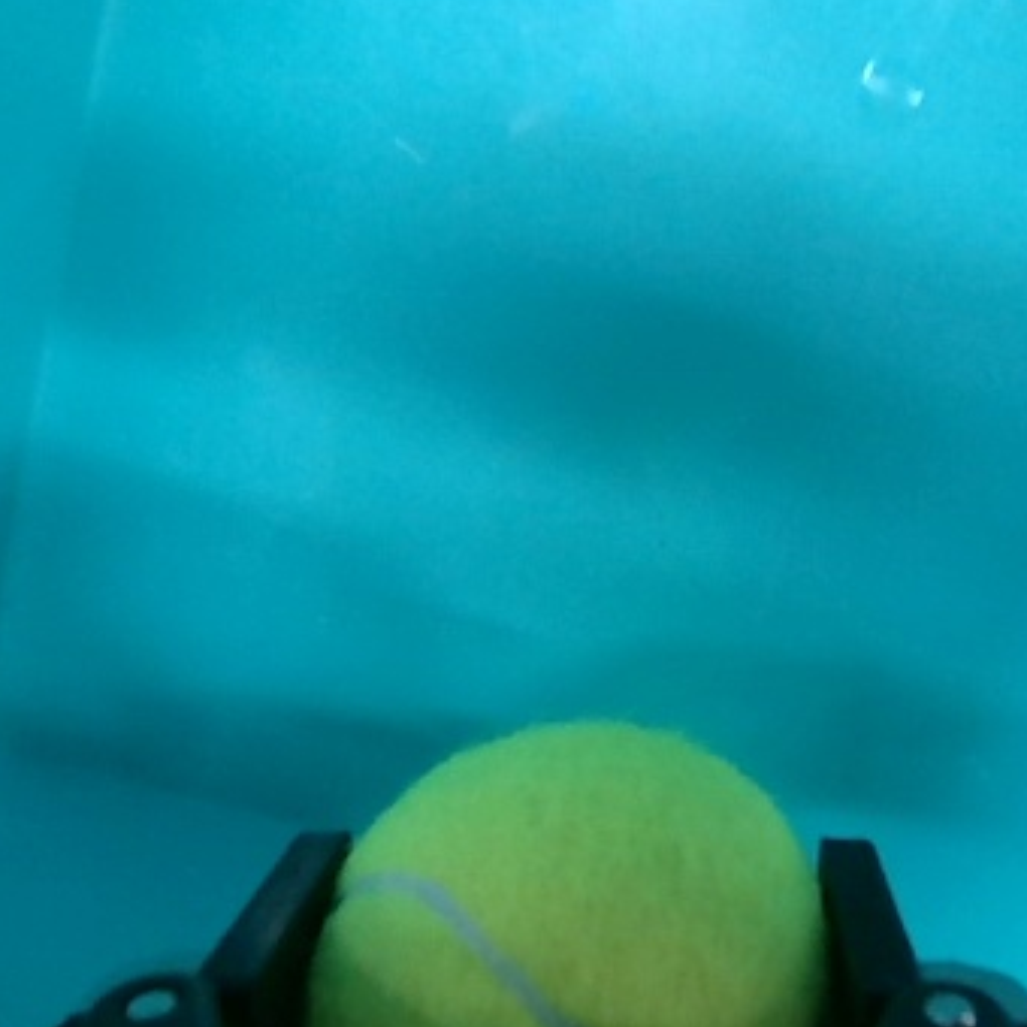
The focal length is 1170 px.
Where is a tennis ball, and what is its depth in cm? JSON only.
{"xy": [572, 971], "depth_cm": 12.2}
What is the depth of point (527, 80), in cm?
17.3
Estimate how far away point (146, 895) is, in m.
0.192
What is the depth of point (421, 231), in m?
0.179
